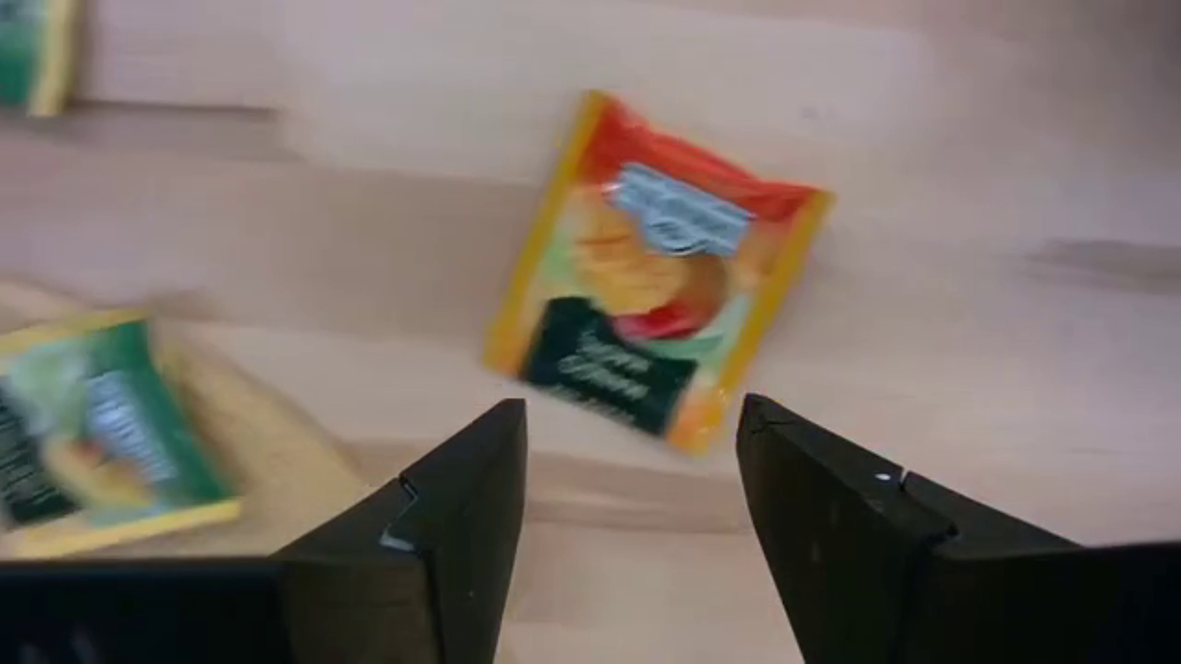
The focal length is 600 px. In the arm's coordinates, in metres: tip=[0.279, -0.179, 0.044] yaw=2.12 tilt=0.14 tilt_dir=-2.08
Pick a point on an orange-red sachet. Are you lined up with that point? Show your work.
Orange-red sachet: at (650, 273)
Spot straight below the gripper: (640, 352)
Gap right in the image ≈ 0.002 m
Gap up in the image ≈ 0.021 m
Image right, in the arm's axes = (cos(yaw), sin(yaw)) = (cos(2.12), sin(2.12)) = (-0.522, 0.853)
Image up, in the arm's axes = (-sin(yaw), cos(yaw)) = (-0.853, -0.522)
Move = gap right × image right + gap up × image up = 0.002 × (-0.522, 0.853) + 0.021 × (-0.853, -0.522) = (-0.019, -0.009) m
Target = tip + move = (0.279, -0.179) + (-0.019, -0.009) = (0.260, -0.188) m
Length of the move = √((-0.019)² + (-0.009)²) = 0.021 m
Lined up (within 0.02 m)? 0.021 ≥ 0.02, so no
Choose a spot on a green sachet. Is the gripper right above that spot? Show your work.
Green sachet: at (93, 434)
Spot straight below the gripper: (640, 352)
Gap right in the image ≈ -0.146 m
Gap up in the image ≈ -0.023 m
Image right, in the arm's axes = (cos(yaw), sin(yaw)) = (cos(2.12), sin(2.12)) = (-0.522, 0.853)
Image up, in the arm's axes = (-sin(yaw), cos(yaw)) = (-0.853, -0.522)
Move = gap right × image right + gap up × image up = -0.146 × (-0.522, 0.853) + (-0.023) × (-0.853, -0.522) = (0.096, -0.113) m
Target = tip + move = (0.279, -0.179) + (0.096, -0.113) = (0.375, -0.292) m
Length of the move = √(0.096² + (-0.113)²) = 0.148 m
Lined up (within 0.02 m)? 0.148 ≥ 0.02, so no
